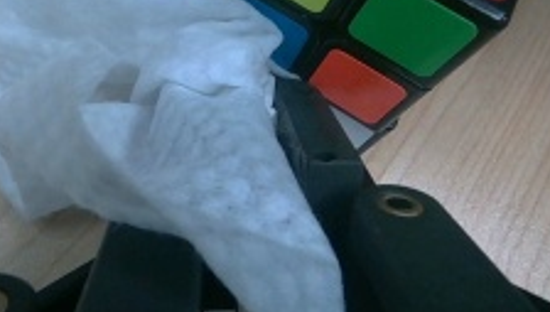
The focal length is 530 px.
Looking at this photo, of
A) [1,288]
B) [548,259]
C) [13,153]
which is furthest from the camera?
[548,259]

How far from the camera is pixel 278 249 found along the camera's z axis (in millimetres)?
63

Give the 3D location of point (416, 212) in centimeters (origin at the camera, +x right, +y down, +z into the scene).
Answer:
(1.8, 0.7, 7.5)

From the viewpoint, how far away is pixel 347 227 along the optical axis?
7.8 centimetres

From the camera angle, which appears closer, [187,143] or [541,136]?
[187,143]

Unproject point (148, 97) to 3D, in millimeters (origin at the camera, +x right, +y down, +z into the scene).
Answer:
(-18, -8, 75)

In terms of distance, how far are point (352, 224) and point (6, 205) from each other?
65 millimetres

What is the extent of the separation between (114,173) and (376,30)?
0.047m

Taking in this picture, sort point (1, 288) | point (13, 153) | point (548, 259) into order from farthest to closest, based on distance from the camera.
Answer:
point (548, 259) > point (13, 153) > point (1, 288)

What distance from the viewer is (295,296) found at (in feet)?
0.206

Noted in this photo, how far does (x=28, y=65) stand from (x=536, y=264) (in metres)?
0.111

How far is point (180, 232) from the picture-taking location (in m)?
0.067

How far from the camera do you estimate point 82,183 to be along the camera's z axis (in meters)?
0.074

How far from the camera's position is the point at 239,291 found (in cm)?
6.3

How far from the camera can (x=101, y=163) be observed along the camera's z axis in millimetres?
70

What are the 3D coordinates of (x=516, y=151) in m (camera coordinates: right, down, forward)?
(0.056, -0.002, 0.134)

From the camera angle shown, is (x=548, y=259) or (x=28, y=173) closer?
(x=28, y=173)

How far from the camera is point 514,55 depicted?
14.4cm

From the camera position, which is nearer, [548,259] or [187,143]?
[187,143]

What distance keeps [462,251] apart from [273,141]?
0.026 m

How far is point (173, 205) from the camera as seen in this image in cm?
6.6
